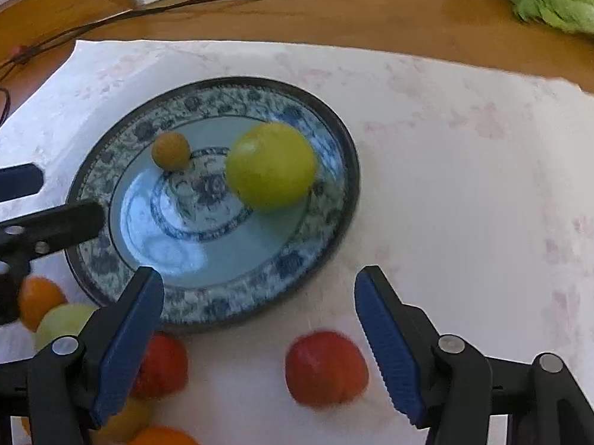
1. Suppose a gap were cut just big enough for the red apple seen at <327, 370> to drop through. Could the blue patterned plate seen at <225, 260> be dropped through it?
no
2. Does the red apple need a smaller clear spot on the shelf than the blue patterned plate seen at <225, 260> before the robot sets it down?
yes
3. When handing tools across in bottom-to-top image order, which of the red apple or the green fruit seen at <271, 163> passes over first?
the red apple
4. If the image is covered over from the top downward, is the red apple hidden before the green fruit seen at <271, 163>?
no
